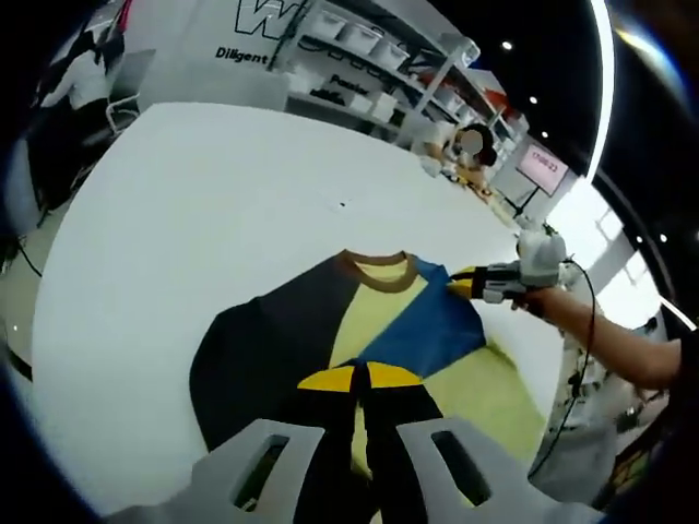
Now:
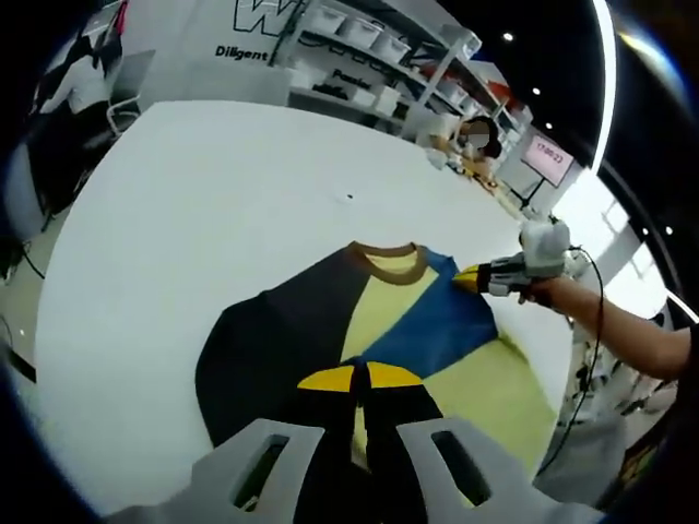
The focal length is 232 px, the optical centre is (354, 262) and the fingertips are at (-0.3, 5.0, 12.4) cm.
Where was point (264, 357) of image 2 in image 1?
[257, 361]
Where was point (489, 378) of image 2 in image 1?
[478, 384]
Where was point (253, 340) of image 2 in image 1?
[246, 344]
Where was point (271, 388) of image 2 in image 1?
[264, 392]
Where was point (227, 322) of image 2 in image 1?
[220, 327]
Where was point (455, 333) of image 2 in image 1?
[446, 339]
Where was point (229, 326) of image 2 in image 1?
[222, 332]
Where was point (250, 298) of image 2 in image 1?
[243, 304]
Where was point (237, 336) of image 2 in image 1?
[229, 342]
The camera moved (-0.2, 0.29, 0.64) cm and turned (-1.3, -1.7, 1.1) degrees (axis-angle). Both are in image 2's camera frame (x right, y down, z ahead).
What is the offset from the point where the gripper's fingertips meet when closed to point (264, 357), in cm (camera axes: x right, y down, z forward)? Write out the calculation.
In image 1: (257, 361)
Lens distortion: too large to triangulate
Depth ~ 16.3 cm
Right of the camera ~ -7.1 cm
Down from the camera ~ 7.6 cm
From the fingertips = (right, down, depth) - fingertips = (-7.1, 7.6, 16.3) - (-0.3, 5.0, 12.4) = (-6.8, 2.6, 3.9) cm
Between the fingers? no
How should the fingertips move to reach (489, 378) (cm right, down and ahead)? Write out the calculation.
In image 1: (478, 384)
Lens distortion: too large to triangulate
Depth ~ 24.9 cm
Right of the camera ~ 18.5 cm
Down from the camera ~ 15.9 cm
From the fingertips = (right, down, depth) - fingertips = (18.5, 15.9, 24.9) - (-0.3, 5.0, 12.4) = (18.8, 10.9, 12.5) cm
Between the fingers? no
